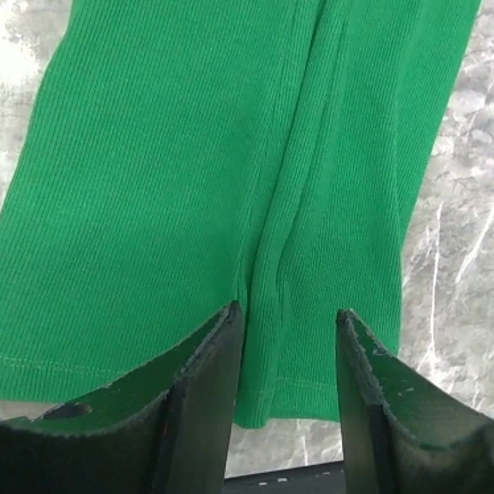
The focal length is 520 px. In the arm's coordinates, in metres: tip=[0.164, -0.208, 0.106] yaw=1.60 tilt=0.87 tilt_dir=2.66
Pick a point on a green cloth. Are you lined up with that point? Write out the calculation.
Green cloth: pixel (245, 136)
Spot straight below the gripper: (195, 271)
Offset right in the image ≈ 0.023 m
Offset up in the image ≈ 0.058 m
Image right, in the arm's axes = (cos(yaw), sin(yaw)) = (cos(1.60), sin(1.60)) = (-0.029, 1.000)
Image up, in the arm's axes = (-sin(yaw), cos(yaw)) = (-1.000, -0.029)
Move = offset right × image right + offset up × image up = 0.023 × (-0.029, 1.000) + 0.058 × (-1.000, -0.029) = (-0.059, 0.021) m
New position = tip + move = (0.164, -0.208) + (-0.059, 0.021) = (0.105, -0.187) m
Length of the move = √((-0.059)² + 0.021²) = 0.063 m
Lined up (within 0.02 m)? 0.063 ≥ 0.02, so no
